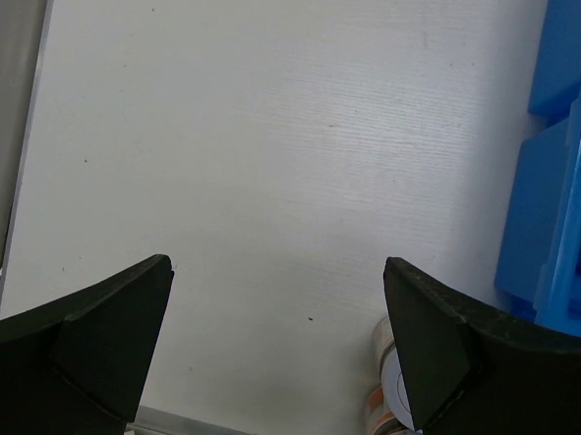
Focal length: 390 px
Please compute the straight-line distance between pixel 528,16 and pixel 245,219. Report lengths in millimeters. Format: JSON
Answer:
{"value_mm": 304}
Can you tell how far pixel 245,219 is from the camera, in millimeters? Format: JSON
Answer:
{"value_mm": 360}
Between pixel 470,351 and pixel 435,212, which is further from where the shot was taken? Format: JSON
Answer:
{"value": "pixel 435,212"}
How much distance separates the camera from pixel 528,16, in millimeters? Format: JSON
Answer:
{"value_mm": 331}
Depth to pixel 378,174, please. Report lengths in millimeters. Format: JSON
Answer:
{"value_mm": 344}
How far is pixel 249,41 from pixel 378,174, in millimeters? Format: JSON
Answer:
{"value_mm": 175}
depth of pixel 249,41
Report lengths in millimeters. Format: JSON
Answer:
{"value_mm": 364}
